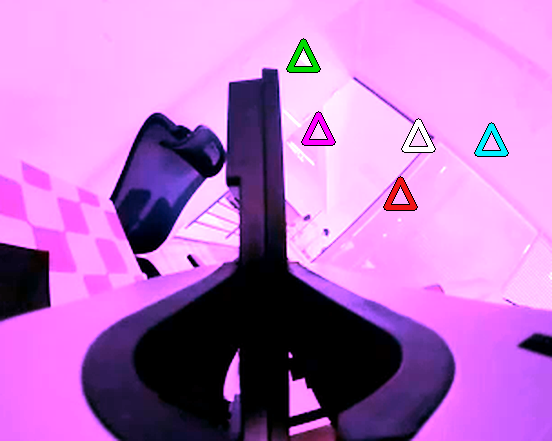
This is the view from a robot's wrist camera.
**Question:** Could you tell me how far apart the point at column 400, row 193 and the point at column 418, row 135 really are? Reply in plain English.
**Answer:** The point at column 400, row 193 and the point at column 418, row 135 are 2.0 ft apart.

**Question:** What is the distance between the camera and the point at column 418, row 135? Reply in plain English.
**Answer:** The point at column 418, row 135 is at a depth of 7.1 ft.

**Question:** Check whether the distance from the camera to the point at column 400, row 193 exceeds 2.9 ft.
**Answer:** Yep

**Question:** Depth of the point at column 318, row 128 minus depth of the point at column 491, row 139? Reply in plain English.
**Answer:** Along the optical axis, the point at column 318, row 128 is offset behind the point at column 491, row 139 by 4.4 ft.

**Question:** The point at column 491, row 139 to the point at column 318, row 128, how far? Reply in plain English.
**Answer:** The distance of the point at column 491, row 139 from the point at column 318, row 128 is about 6.2 ft.

